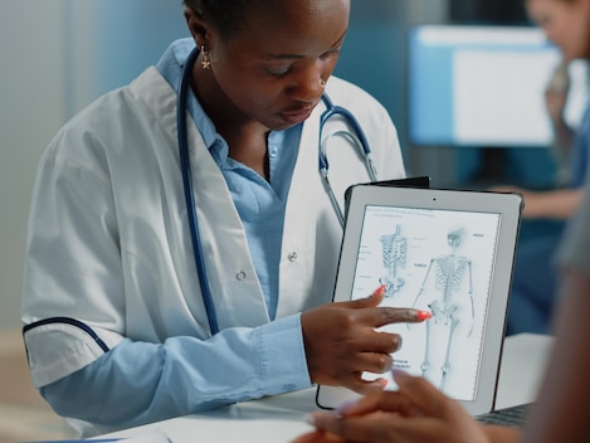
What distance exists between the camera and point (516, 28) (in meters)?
3.73

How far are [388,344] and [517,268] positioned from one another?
1.88 metres

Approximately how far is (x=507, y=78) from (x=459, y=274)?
2448 millimetres

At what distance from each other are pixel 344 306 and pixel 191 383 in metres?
0.21

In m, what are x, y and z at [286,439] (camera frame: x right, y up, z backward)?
(-0.01, -0.25, -1.28)

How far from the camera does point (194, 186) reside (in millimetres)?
1456

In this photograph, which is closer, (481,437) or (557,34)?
(481,437)

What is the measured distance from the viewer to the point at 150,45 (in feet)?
9.09

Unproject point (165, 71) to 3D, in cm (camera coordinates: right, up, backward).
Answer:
(-18, 21, -153)

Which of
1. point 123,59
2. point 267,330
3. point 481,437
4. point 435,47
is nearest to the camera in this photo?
point 481,437

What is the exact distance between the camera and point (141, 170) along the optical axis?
1442 mm

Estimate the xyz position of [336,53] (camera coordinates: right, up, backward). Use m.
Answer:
(0.05, 0.22, -1.44)

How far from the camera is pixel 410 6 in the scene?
4.14 metres

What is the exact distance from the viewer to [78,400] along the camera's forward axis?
4.59 feet

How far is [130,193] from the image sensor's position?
1.42 m

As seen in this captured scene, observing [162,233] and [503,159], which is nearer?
[162,233]

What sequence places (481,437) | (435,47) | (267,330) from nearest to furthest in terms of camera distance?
(481,437) → (267,330) → (435,47)

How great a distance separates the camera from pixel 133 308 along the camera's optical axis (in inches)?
56.1

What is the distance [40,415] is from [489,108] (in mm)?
1758

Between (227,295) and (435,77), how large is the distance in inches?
95.8

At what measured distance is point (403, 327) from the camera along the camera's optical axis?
4.55 feet

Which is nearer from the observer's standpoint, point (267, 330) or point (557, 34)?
point (267, 330)

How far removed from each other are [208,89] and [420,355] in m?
0.46
